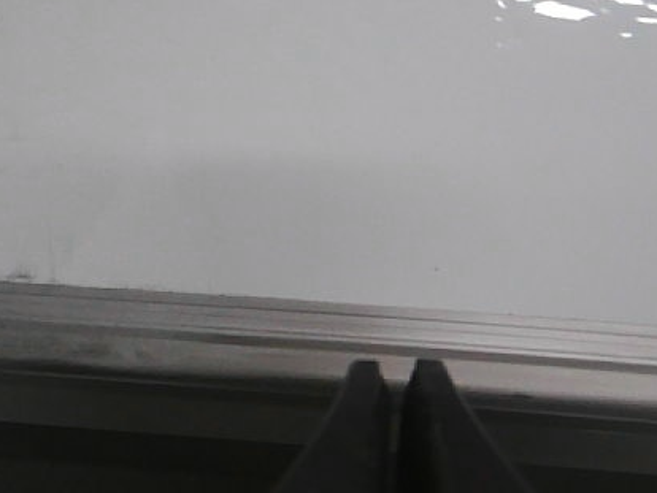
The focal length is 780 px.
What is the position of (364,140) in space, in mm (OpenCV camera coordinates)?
(9, -27, 196)

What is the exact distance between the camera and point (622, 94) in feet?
0.61

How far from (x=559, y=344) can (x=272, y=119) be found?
0.296 feet

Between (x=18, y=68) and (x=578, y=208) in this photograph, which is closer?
(x=578, y=208)

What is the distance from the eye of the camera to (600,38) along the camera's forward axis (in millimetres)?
188

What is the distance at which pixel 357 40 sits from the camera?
0.20 metres

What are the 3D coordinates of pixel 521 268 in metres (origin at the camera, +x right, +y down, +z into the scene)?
(0.047, 0.005, 0.187)

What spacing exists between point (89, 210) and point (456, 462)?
0.474 feet

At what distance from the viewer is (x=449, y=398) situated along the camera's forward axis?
99mm

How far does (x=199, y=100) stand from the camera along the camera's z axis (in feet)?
0.67

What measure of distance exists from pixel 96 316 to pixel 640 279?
13.1 cm

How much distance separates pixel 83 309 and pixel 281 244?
5.0 cm

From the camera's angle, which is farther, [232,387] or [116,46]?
[116,46]

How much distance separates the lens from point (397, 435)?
0.11m

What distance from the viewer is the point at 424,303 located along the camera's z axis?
190mm

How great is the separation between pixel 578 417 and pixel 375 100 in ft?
0.30

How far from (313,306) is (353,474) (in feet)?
0.37

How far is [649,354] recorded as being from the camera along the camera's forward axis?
6.96 inches

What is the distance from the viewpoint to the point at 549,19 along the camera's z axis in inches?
7.51

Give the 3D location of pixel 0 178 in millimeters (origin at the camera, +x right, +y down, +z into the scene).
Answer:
(-83, -18, 209)
